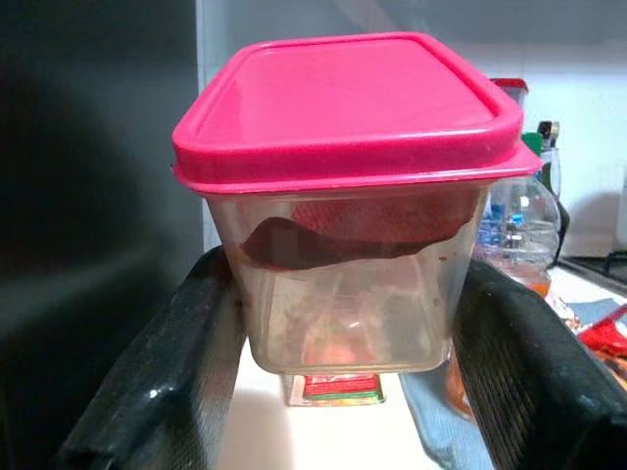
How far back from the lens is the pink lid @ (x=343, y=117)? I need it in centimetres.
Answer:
It's roughly 6.7 centimetres from the lens.
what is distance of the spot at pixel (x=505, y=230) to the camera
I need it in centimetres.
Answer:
The camera is 24.1 centimetres from the spot at pixel (x=505, y=230).
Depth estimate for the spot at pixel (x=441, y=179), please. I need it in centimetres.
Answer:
The camera is 6.0 centimetres from the spot at pixel (x=441, y=179).
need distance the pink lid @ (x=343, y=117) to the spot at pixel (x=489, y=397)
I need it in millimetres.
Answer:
That's roughly 56 millimetres.
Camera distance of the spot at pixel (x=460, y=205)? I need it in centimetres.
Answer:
The camera is 6.7 centimetres from the spot at pixel (x=460, y=205).
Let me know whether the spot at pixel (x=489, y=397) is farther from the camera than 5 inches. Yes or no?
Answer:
no
